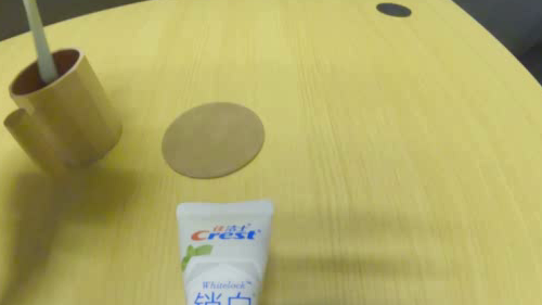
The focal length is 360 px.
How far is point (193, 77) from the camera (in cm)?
39.5
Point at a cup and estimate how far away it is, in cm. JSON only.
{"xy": [66, 123], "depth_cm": 29.3}
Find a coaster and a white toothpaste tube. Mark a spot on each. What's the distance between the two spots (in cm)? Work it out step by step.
Coaster: at (215, 134), depth: about 33.4 cm
White toothpaste tube: at (215, 289), depth: about 14.8 cm
Gap in the image plane: about 11.6 cm
Depth gap = 33.4 - 14.8 = 18.6 cm
Total distance = sqrt(gap in the image plane^2 + depth gap^2) = sqrt(11.6^2 + 18.6^2) = 21.9 cm
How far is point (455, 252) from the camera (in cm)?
22.8
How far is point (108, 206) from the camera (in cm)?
30.8
